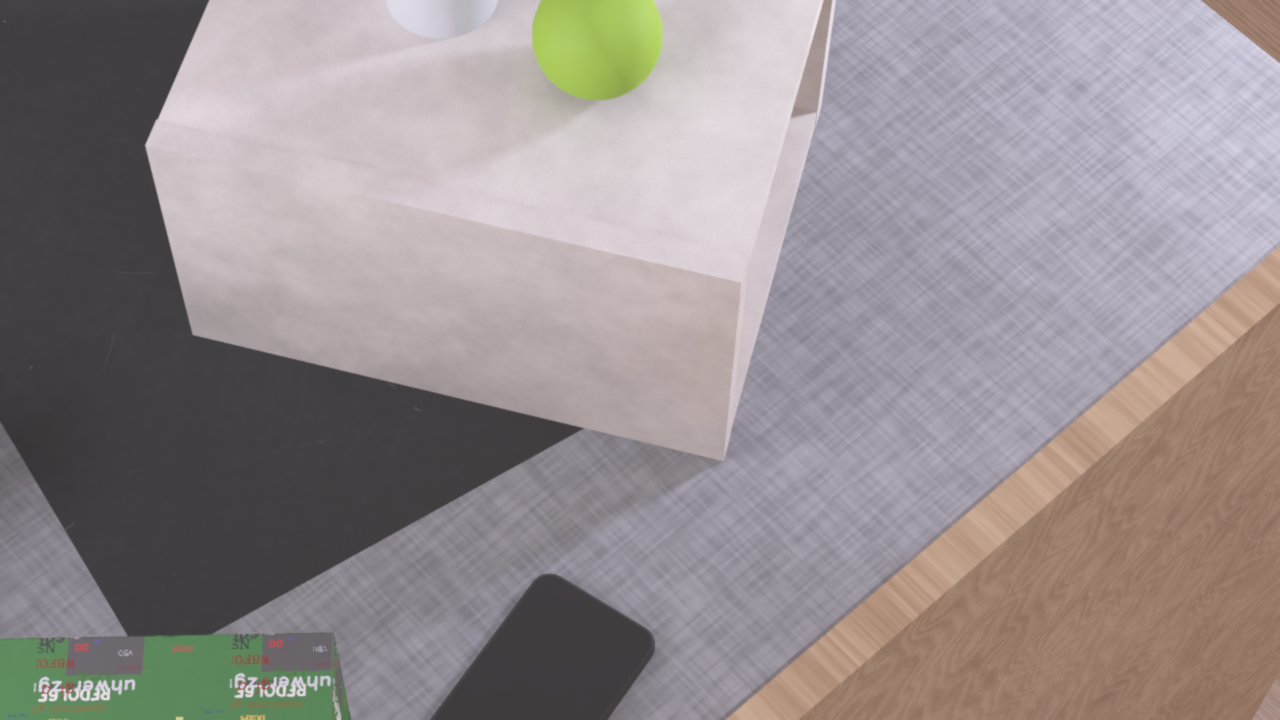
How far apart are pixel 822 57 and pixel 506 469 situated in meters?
0.302

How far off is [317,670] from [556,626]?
31.3cm

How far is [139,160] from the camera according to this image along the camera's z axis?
155.7 cm

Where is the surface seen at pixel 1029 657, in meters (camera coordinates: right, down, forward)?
(0.198, 0.152, 1.336)

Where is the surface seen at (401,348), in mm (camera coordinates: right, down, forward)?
(-132, -6, 1448)

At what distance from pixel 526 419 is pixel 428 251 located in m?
0.158

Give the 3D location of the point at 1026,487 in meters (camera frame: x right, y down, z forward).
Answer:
(0.168, 0.055, 1.138)

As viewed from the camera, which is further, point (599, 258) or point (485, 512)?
point (485, 512)

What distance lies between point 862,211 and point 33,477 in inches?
19.72

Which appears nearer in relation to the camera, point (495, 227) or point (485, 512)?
point (495, 227)

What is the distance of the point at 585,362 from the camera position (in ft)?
4.620

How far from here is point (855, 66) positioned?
1602 mm

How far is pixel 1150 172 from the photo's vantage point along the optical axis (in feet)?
5.142

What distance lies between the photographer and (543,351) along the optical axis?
1.410m

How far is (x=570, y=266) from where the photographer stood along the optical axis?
1328 mm

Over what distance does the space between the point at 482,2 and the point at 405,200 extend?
0.119 meters

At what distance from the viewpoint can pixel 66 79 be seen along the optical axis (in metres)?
1.585

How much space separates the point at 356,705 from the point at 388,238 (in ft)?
0.815

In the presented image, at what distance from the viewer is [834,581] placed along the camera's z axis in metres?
1.428

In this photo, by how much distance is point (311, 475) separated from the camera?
57.23 inches

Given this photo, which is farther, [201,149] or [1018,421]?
[1018,421]
